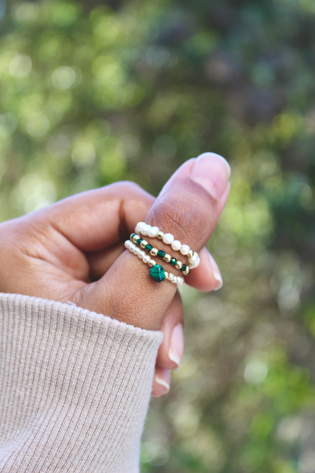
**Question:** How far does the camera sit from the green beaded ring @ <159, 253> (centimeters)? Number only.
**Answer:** 15.1

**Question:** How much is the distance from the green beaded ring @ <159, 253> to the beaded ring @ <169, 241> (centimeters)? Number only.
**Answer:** 0.5

